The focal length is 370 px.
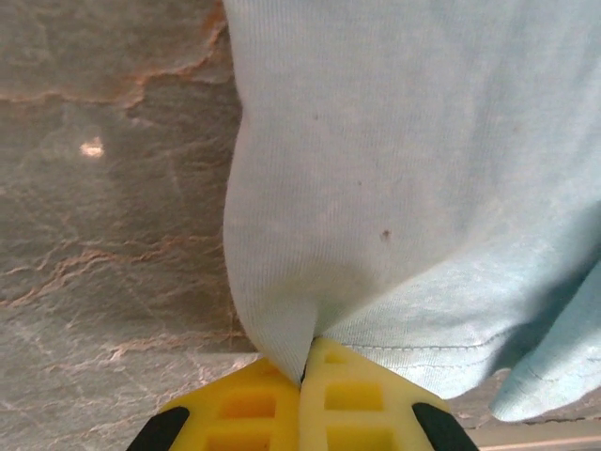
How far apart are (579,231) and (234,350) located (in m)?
0.093

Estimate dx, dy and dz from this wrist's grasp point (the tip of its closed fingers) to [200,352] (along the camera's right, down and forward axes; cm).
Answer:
(-2.7, -0.1, 0.5)

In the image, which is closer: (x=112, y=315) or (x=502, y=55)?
(x=502, y=55)

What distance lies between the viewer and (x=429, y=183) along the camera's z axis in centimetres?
7.5

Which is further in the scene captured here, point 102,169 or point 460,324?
point 460,324

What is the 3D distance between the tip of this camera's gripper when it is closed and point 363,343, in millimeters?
17

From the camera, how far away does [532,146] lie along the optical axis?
75 millimetres

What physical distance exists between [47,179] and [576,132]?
102 millimetres

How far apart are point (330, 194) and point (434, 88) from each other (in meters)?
0.027

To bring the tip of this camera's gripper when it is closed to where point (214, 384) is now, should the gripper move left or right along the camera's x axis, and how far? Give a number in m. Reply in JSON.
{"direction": "left", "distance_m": 0.017}

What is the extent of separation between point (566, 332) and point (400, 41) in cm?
9.3

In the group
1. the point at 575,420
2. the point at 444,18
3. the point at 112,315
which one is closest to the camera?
the point at 444,18

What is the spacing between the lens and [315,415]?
61mm

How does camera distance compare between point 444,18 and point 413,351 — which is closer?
point 444,18

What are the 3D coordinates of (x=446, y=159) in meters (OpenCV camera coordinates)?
(0.030, -0.013, 0.073)

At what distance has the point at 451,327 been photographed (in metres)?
0.101

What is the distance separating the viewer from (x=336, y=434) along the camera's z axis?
0.058 meters

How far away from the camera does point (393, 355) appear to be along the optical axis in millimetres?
101

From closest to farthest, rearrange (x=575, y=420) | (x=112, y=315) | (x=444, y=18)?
(x=444, y=18) → (x=112, y=315) → (x=575, y=420)

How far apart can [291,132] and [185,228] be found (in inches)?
1.17

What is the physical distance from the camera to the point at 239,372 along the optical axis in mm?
77

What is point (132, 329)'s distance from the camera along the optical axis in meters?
0.090

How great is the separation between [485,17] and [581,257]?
70 millimetres

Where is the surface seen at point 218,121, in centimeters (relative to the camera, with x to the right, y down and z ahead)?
(-1.3, -1.8, 6.4)

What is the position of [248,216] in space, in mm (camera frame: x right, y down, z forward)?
(-9, -2, 71)

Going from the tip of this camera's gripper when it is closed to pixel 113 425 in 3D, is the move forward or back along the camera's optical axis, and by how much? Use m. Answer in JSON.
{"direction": "forward", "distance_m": 0.018}

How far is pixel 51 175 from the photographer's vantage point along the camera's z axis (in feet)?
0.212
